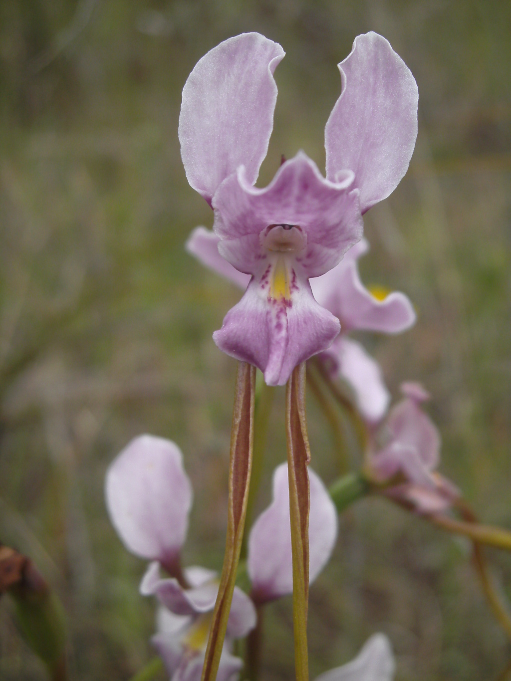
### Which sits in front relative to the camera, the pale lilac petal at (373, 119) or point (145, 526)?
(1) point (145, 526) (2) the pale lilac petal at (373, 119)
(2) the pale lilac petal at (373, 119)

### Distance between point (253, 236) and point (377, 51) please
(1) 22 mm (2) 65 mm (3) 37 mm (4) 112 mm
(1) 22 mm

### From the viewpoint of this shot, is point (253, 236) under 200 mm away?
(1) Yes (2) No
(1) Yes

